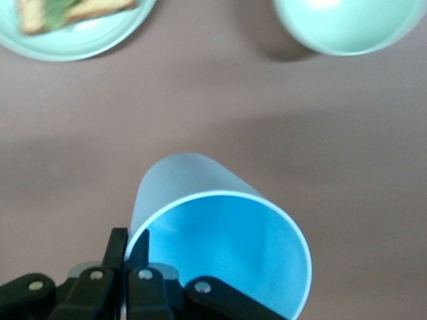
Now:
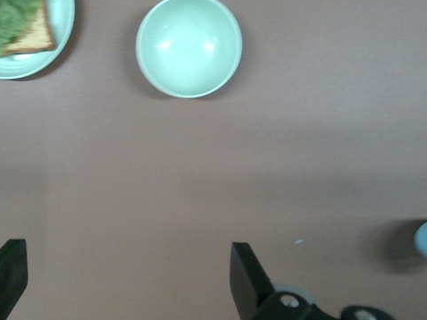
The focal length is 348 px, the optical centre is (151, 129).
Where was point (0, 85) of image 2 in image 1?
[61, 69]
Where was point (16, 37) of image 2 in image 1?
out of view
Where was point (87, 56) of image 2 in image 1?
[183, 12]
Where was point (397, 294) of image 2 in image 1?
out of view
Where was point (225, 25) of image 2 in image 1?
out of view
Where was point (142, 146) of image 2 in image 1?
[269, 129]
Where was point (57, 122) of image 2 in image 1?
[149, 110]
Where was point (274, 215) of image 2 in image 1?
out of view
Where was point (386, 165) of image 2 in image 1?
out of view
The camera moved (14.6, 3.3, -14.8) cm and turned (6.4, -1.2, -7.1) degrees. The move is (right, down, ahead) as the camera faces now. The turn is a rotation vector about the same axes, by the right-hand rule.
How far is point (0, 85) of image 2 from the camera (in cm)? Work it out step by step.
Match in image 1: (61, 69)
Lens distortion: small
Without the rotation = (61, 69) rotated by (-6.4, 1.2, 7.1) degrees = (76, 99)
Parallax in x = 76 − 0 = 76 px
Pixels from centre = 76 − 151 = -75 px
Depth = (focal length × move right − pixels from centre × move ahead) / parallax = (348 × 14.6 − (-75) × (-14.8)) / 76 = (5080.8 − 1110) / 76 = 3970.8 / 76 = 52.2 cm
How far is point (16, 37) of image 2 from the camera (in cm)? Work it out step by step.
Match in image 1: out of view, so can't triangulate
Depth ≈ 48.3 cm
